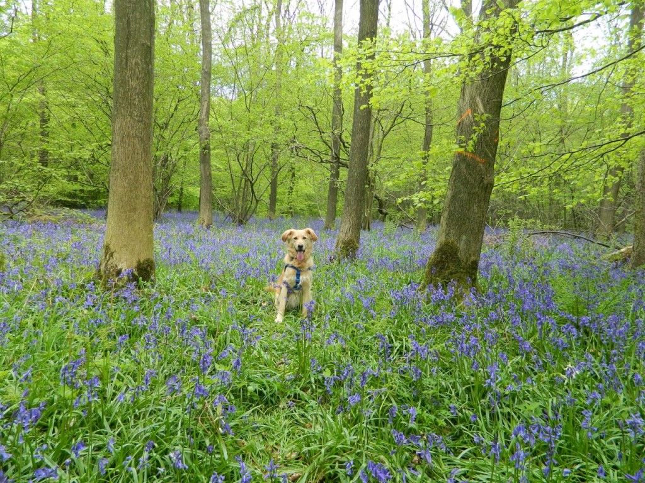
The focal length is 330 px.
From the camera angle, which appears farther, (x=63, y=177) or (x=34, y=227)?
(x=63, y=177)

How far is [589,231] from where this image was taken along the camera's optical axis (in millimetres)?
12727

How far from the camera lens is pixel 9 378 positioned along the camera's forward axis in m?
2.55

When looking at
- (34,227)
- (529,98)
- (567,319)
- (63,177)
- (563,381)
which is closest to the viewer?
(563,381)

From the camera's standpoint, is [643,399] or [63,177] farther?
[63,177]

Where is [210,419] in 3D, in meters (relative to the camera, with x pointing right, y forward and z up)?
(-0.75, 2.23, -1.19)

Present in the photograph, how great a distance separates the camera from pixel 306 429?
2393 millimetres

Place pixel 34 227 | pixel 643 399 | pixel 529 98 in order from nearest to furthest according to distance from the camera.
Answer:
pixel 643 399
pixel 529 98
pixel 34 227

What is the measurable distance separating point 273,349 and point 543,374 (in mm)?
2460

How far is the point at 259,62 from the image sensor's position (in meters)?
14.3

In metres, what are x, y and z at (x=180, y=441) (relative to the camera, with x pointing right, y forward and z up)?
(-0.89, 2.10, -1.26)

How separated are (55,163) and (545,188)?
18.4 m

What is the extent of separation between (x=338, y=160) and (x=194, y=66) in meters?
6.60

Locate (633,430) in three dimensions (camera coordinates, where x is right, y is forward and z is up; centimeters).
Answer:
(175, 188, -106)

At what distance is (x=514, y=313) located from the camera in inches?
149

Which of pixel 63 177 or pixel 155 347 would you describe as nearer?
pixel 155 347

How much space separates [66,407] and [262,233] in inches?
393

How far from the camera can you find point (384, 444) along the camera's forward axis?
2.20m

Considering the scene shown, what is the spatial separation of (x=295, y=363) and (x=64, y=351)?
1.97m

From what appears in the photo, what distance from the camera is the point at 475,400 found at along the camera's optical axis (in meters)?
2.60

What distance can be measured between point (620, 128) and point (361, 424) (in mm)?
8436

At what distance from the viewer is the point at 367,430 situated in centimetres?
213

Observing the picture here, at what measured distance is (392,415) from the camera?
85.5 inches
